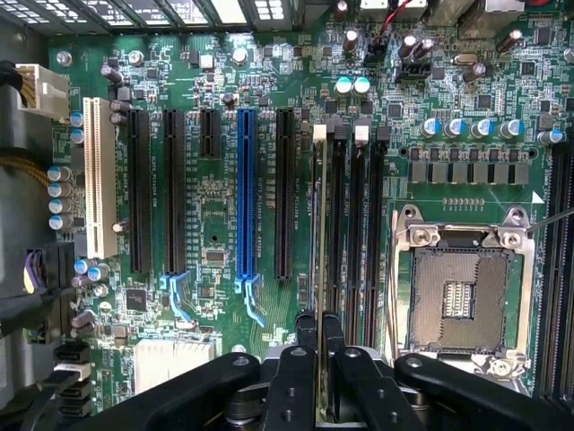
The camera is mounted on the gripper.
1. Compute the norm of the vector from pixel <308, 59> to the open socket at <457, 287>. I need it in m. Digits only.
0.147
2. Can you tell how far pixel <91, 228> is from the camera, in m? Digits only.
0.189
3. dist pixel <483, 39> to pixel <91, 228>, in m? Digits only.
0.230
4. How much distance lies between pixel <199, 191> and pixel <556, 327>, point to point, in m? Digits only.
0.208
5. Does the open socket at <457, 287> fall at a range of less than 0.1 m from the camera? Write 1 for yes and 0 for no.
0
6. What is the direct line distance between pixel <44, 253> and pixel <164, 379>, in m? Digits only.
0.095
